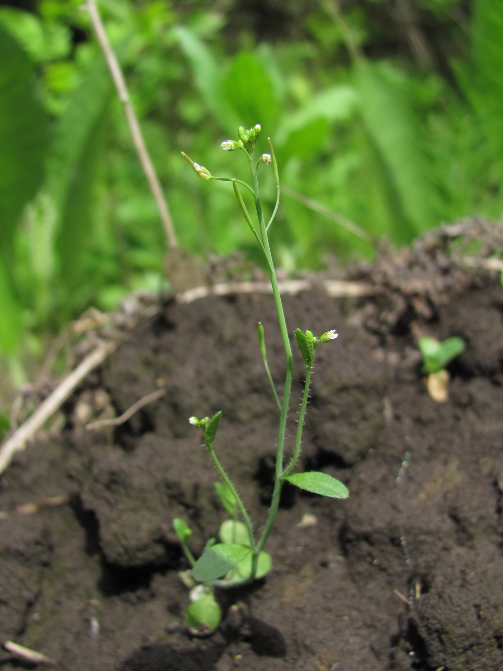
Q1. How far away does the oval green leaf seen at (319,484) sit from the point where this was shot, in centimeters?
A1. 17.1 centimeters.

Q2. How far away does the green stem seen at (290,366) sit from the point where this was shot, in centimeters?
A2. 17.5 centimeters.

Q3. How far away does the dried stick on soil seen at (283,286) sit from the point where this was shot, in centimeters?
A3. 25.2 centimeters.

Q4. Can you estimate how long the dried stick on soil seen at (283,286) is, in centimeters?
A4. 5.5 centimeters.

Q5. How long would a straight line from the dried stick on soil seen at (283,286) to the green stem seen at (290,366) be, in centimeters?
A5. 7.9 centimeters.

